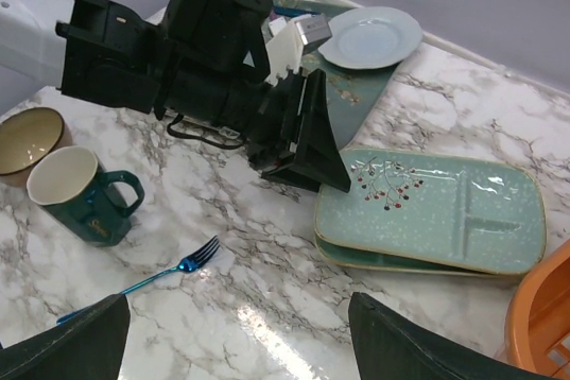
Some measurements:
Does the dark mug fit in 100 mm of space side to side?
yes

i need the depth for the plate at pixel (465, 213)
(in mm)
It's 424 mm away.

Is the dark mug or is the tan bowl at pixel (35, 132) the farther one from the camera?
That's the tan bowl.

Need the plate at pixel (465, 213)'s length. (in mm)
Probably 218 mm.

